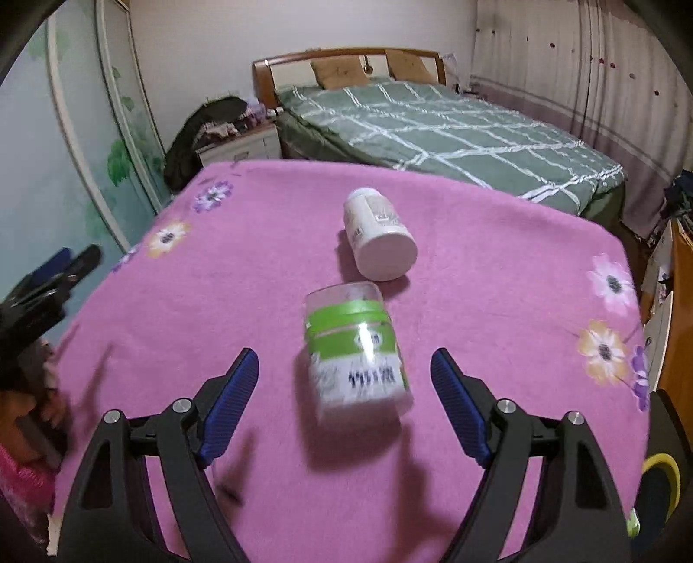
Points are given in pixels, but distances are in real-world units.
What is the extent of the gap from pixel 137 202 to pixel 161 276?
4.074 ft

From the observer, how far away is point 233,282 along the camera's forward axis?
229 millimetres

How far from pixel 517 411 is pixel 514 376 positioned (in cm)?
10.3

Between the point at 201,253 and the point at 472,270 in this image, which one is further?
the point at 201,253

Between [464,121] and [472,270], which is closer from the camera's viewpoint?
[472,270]

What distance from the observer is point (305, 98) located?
1.616 m

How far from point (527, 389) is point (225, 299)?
0.247 meters

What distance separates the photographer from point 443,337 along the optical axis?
0.569 ft

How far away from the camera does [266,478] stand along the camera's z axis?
12.1cm

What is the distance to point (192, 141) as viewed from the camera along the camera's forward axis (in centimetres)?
145.9

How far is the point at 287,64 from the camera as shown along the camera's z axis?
5.102 ft

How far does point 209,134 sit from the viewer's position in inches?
56.24

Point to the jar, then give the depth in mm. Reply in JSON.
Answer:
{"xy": [355, 347], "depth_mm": 125}

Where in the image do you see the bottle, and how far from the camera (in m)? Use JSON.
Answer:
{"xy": [379, 236], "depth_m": 0.186}

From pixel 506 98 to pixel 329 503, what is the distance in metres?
3.446

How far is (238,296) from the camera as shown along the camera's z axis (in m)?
0.218

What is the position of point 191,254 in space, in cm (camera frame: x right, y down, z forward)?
(-17.2, -3.3, 26.5)

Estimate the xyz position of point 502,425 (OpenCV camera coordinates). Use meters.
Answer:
(0.049, 0.043, 0.062)
